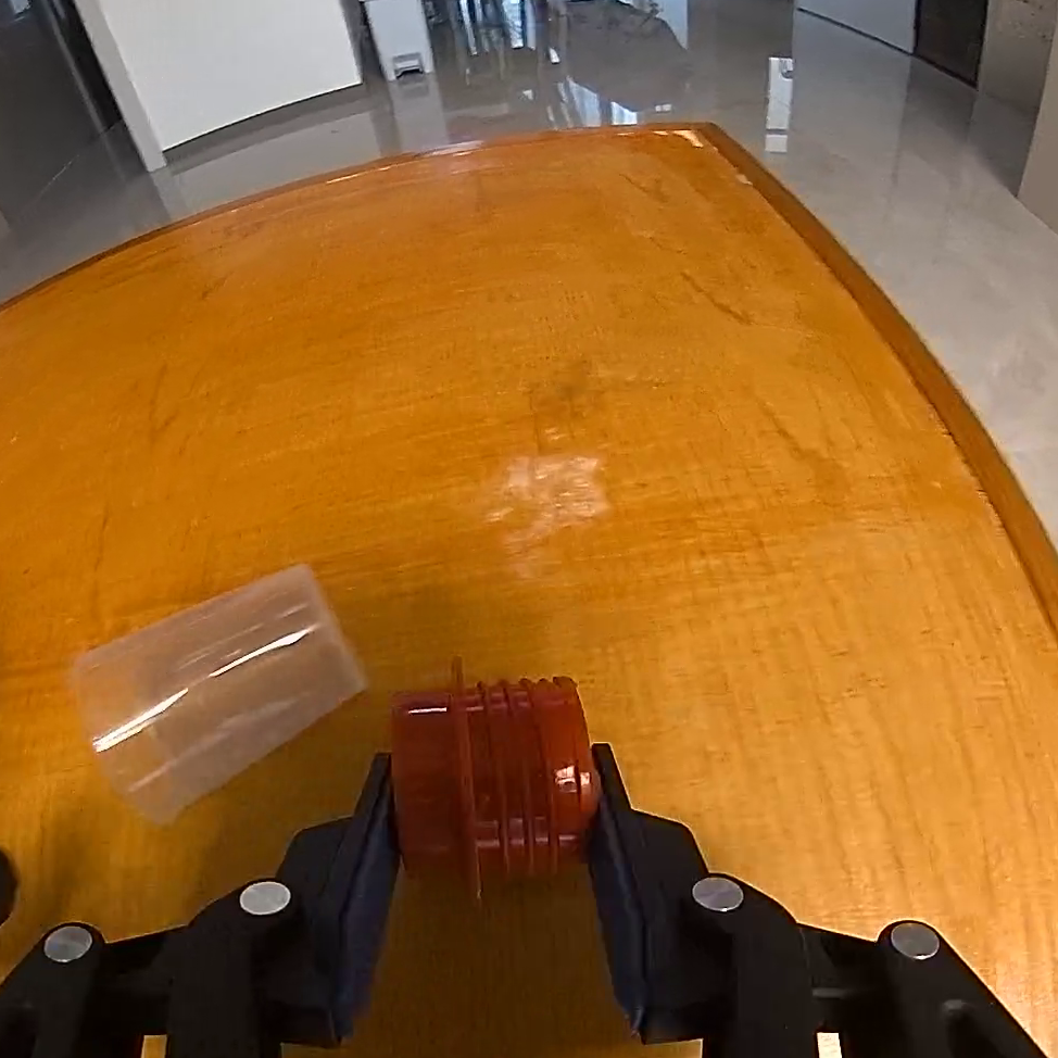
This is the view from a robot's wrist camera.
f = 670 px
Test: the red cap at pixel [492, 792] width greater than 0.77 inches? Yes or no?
yes

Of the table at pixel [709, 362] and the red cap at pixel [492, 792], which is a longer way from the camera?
the table

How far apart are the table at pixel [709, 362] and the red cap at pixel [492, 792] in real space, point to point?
6.3 inches

